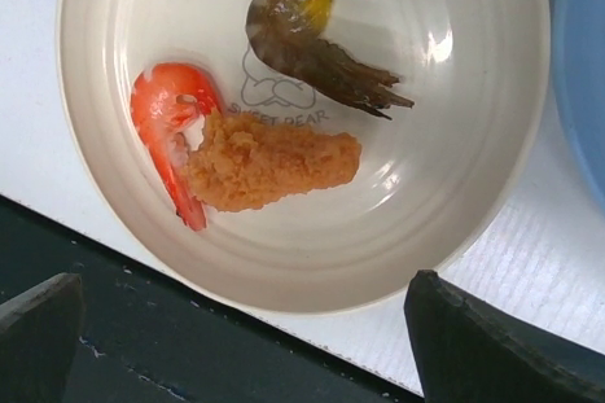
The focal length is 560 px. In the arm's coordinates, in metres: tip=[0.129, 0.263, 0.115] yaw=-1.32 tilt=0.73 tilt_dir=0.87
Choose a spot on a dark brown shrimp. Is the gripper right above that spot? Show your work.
Dark brown shrimp: at (284, 22)
Where the gripper would land: (356, 195)
Offset right in the image: about -0.031 m
Offset up in the image: about 0.069 m
Image right, in the arm's axes = (cos(yaw), sin(yaw)) = (cos(-1.32), sin(-1.32)) = (0.248, -0.969)
Image up, in the arm's axes = (-sin(yaw), cos(yaw)) = (0.969, 0.248)
Move = offset right * image right + offset up * image up = -0.031 * (0.248, -0.969) + 0.069 * (0.969, 0.248) = (0.059, 0.047) m
Target = tip + move = (0.129, 0.263) + (0.059, 0.047) = (0.188, 0.310) m
Length of the move = sqrt(0.059^2 + 0.047^2) = 0.075 m
Lined up (within 0.02 m)? 0.075 >= 0.02, so no
